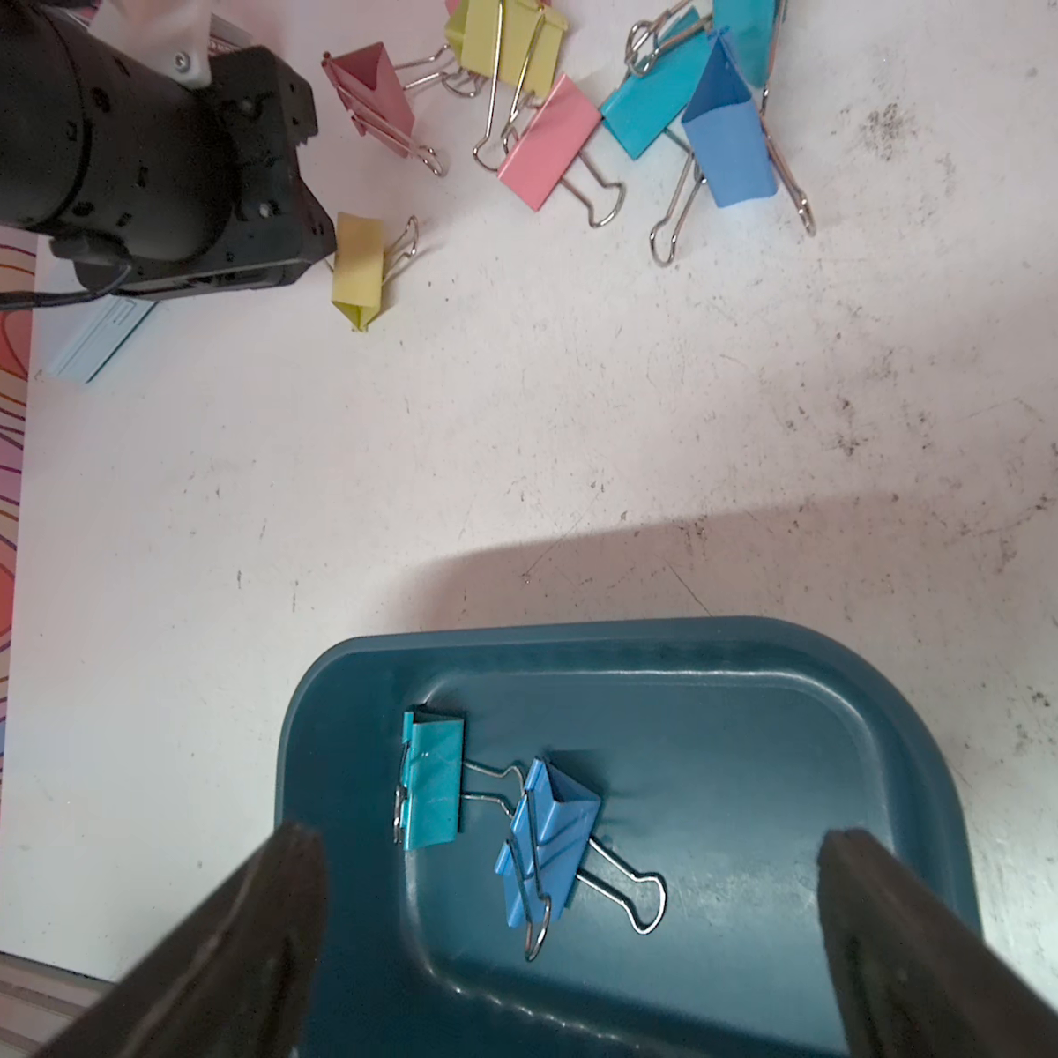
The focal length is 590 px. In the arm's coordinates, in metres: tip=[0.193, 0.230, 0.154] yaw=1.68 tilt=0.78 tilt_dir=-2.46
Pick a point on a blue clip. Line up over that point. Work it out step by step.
Blue clip: pixel (430, 773)
Spot straight below the gripper: (767, 738)
Offset right in the picture ≈ -0.145 m
Offset up in the picture ≈ -0.023 m
Picture right, in the arm's axes = (cos(yaw), sin(yaw)) = (cos(1.68), sin(1.68)) = (-0.109, 0.994)
Picture up, in the arm's axes = (-sin(yaw), cos(yaw)) = (-0.994, -0.109)
Move = offset right × picture right + offset up × picture up = -0.145 × (-0.109, 0.994) + (-0.023) × (-0.994, -0.109) = (0.039, -0.142) m
Goal = tip + move = (0.193, 0.230) + (0.039, -0.142) = (0.232, 0.088) m
Distance to move = √(0.039² + (-0.142)²) = 0.147 m
Lined up already (within 0.02 m)? 0.147 ≥ 0.02, so no
